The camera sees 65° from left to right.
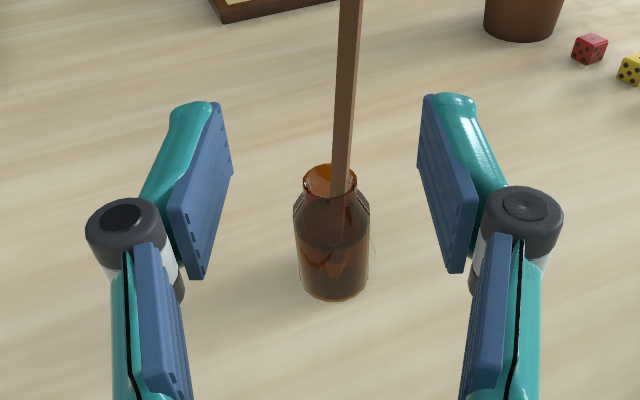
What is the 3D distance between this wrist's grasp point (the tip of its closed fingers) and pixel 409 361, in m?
0.130

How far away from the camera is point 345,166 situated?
0.212m

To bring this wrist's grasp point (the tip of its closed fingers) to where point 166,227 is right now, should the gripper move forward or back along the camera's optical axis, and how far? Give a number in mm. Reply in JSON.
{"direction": "back", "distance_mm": 21}

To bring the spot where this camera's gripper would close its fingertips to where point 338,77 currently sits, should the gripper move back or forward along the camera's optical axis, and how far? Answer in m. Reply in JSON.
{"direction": "forward", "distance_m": 0.051}

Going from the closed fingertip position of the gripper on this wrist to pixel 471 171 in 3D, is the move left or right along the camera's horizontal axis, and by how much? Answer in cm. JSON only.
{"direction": "right", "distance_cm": 3.2}

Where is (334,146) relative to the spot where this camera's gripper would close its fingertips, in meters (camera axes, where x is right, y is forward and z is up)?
(0.005, 0.071, 0.011)

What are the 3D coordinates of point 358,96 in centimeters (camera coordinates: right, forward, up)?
(2.9, 38.4, 7.9)

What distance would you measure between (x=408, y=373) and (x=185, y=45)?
1.176 ft

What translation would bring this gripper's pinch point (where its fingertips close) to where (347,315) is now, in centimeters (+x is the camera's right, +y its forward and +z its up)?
(1.3, 11.0, -6.7)

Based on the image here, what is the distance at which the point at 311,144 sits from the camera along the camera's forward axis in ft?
1.130

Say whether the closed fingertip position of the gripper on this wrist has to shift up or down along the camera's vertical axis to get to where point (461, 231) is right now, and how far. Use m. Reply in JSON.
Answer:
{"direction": "down", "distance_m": 0.018}

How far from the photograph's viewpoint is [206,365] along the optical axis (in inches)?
9.08

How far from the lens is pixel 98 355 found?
0.777ft

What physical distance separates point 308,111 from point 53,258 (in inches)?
7.66

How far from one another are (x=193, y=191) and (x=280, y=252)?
6.59 inches

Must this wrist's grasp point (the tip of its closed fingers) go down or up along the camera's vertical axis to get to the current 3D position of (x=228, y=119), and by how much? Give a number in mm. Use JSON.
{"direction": "up", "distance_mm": 48}

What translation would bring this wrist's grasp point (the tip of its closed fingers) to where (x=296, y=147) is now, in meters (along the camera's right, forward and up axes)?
(-0.017, 0.207, 0.025)

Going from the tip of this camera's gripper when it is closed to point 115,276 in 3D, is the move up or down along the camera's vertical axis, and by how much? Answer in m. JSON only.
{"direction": "down", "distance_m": 0.026}

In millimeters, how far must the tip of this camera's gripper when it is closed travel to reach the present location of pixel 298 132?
222

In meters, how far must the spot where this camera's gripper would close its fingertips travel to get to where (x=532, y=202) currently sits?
0.056
